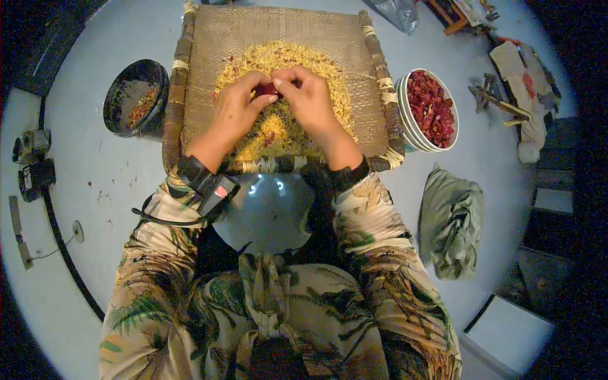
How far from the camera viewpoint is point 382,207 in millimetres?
272

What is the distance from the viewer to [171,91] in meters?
0.38

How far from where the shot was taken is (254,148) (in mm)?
463

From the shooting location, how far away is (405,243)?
0.828ft

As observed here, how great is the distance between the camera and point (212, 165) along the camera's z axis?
0.26 m

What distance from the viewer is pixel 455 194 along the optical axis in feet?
2.22

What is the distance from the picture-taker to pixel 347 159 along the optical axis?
0.871 feet

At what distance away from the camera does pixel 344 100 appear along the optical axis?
0.49m

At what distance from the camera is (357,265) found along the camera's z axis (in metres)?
0.26
